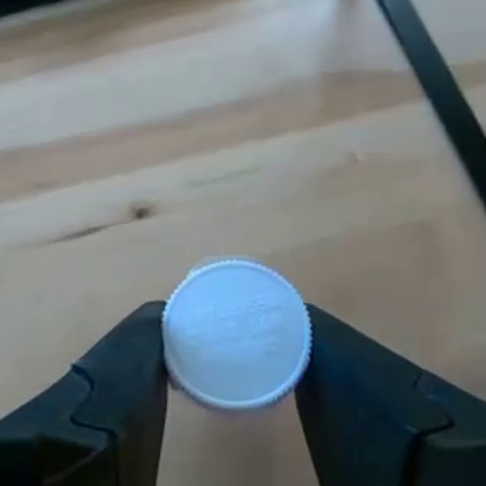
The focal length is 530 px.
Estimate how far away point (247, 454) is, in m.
0.14
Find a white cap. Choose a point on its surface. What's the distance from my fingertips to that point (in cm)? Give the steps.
Where the fingertips would meet: at (238, 329), depth ≈ 11.0 cm
White cap: at (234, 336), depth ≈ 9.3 cm
Forward = object depth - fingertip depth = 9.3 - 11.0 = -1.7 cm
Right of the fingertips ≈ -0.2 cm
Down from the fingertips ≈ -0.2 cm
Straight-line distance = sqrt(forward^2 + right^2 + down^2) = sqrt((-1.7)^2 + (-0.2)^2 + (-0.2)^2) = 1.7 cm
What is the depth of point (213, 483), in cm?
14.3
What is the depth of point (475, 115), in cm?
17.7
